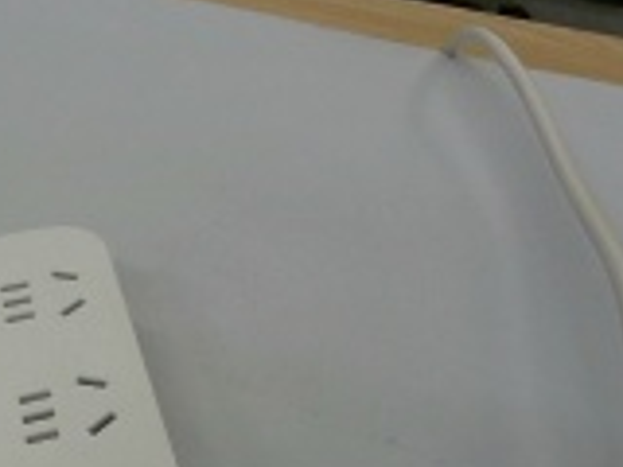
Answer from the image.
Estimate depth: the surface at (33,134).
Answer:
around 35.5 centimeters
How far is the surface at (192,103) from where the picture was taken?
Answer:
around 38.1 centimeters
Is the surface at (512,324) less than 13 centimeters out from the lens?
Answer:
no
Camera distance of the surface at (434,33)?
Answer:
around 47.1 centimeters
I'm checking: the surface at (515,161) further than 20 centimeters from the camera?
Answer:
yes
